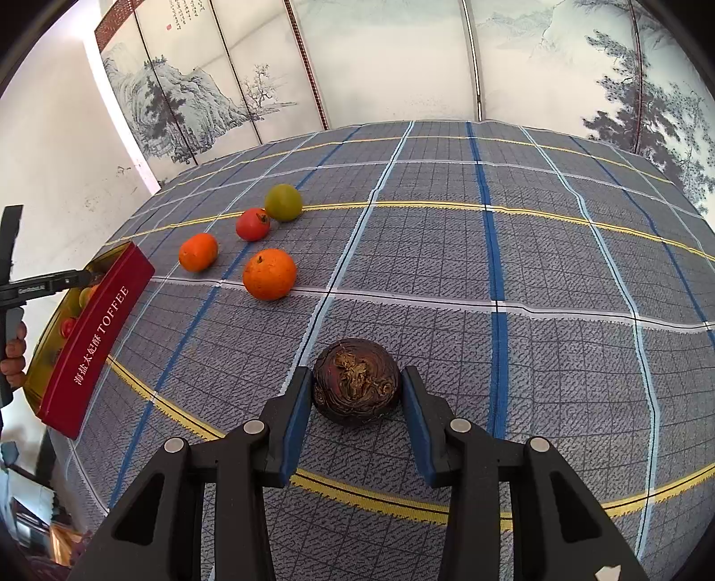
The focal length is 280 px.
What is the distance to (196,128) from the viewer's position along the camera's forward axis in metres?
1.055

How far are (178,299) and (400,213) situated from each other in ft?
0.710

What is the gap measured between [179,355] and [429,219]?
0.222m

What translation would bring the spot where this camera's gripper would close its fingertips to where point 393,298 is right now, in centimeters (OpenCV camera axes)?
(2.1, -4.0, 3.6)

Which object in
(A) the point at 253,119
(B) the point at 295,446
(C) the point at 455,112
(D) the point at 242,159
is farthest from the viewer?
(A) the point at 253,119

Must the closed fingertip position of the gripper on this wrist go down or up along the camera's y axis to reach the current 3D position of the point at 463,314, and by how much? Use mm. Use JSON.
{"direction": "up", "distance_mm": 31}

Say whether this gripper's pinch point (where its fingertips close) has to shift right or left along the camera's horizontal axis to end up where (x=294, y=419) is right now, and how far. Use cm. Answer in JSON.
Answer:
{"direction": "left", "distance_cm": 2.1}

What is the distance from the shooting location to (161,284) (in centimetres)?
24.9

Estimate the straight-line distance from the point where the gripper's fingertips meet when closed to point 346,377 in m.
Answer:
0.027

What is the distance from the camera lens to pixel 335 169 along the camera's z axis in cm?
32.5

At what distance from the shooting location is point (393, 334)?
148 mm

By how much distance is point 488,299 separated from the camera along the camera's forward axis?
148 mm

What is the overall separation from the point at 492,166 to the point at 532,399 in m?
0.264

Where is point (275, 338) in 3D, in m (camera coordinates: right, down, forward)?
(-0.050, 0.021, 0.165)

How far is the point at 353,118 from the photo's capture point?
73.8 cm

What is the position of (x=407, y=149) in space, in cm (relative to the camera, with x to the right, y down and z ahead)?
(7.0, -20.8, 32.6)

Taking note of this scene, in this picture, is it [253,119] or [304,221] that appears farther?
[253,119]

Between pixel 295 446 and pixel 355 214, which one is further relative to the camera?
pixel 355 214

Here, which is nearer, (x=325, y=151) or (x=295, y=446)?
(x=295, y=446)

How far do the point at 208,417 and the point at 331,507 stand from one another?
0.089 m

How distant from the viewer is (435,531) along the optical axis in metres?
0.079

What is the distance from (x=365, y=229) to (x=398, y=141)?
0.782 ft

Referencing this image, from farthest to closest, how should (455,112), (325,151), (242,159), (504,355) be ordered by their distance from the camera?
(455,112) → (242,159) → (325,151) → (504,355)

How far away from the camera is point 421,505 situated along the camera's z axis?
0.089m

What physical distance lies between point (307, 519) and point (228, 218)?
0.321m

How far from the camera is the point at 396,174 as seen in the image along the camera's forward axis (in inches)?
10.88

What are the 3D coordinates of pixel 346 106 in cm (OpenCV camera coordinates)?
(-3.1, -62.6, 71.1)
